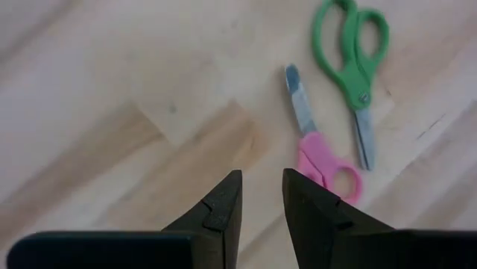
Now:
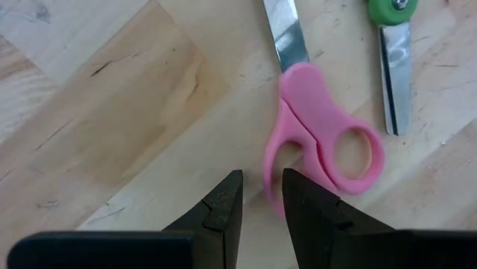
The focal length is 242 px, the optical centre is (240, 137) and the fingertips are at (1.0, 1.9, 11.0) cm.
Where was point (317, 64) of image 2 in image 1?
[320, 132]
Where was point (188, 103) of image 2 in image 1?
[247, 155]
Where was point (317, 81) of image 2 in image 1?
[322, 142]
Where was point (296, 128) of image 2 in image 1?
[310, 168]
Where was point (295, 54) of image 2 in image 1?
[309, 128]
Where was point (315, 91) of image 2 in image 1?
[321, 147]
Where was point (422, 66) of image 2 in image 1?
[379, 130]
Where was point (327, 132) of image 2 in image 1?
[328, 169]
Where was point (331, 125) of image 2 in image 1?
[330, 166]
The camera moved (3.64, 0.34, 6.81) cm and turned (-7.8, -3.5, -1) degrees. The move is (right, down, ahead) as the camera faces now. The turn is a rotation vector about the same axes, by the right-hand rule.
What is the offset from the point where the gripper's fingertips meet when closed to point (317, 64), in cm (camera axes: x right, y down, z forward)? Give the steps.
In image 1: (320, 132)
Lens distortion: small
Without the rotation = (320, 132) rotated by (7.8, 3.5, 1) degrees = (338, 100)
Parallax in y = 100 - 64 = 36 px
Pixels from centre = 100 - 137 = -37 px
Depth = (focal length · move down - pixels from centre · move ahead) / parallax = (242 · 0.34 - (-37) · 6.81) / 36 = (82.28 - (-251.97)) / 36 = 334.25 / 36 = 9.3 cm
Right of the camera = (x - centre x) · depth / focal length = (317 - 240) · 9.3 / 242 = 3.0 cm
Down from the camera = (y - centre y) · depth / focal length = (64 - 137) · 9.3 / 242 = -2.8 cm
Offset = (right, down, depth) - fingertips = (3.0, -2.8, 9.3) - (1.0, 1.9, 11.0) = (2.0, -4.7, -1.7) cm
Is that point where the fingertips would close? no
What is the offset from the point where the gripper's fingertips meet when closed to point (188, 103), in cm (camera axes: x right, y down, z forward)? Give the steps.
In image 1: (247, 155)
Lens distortion: small
Without the rotation = (247, 155) rotated by (7.8, 3.5, 1) degrees = (262, 122)
Parallax in x = 262 - 188 = 74 px
Pixels from centre = 262 - 240 = 22 px
Depth = (focal length · move right - pixels from centre · move ahead) / parallax = (242 · 3.64 - 22 · 6.81) / 74 = (880.88 - 149.82) / 74 = 731.06 / 74 = 9.9 cm
Right of the camera = (x - centre x) · depth / focal length = (188 - 240) · 9.9 / 242 = -2.1 cm
Down from the camera = (y - centre y) · depth / focal length = (103 - 137) · 9.9 / 242 = -1.4 cm
Offset = (right, down, depth) - fingertips = (-2.1, -1.4, 9.9) - (1.0, 1.9, 11.0) = (-3.1, -3.3, -1.1) cm
Is that point where the fingertips would close? no
